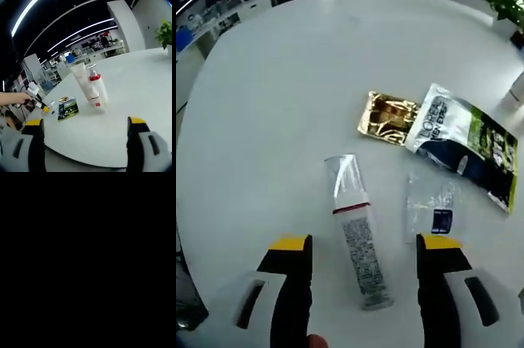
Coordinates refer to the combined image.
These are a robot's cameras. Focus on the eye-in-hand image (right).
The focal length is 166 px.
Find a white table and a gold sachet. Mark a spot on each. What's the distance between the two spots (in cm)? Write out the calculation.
White table: at (265, 114), depth ≈ 16.9 cm
Gold sachet: at (388, 117), depth ≈ 16.6 cm
Difference in the image plane ≈ 14.5 cm
Depth difference = 16.9 - 16.6 = 0.3 cm
Straight-line distance = sqrt(difference in the image plane^2 + depth difference^2) = sqrt(14.5^2 + 0.3^2) = 14.5 cm
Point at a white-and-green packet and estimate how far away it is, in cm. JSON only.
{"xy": [470, 140], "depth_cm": 15.6}
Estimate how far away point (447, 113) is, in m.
0.170
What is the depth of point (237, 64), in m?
0.221
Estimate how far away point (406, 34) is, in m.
0.244
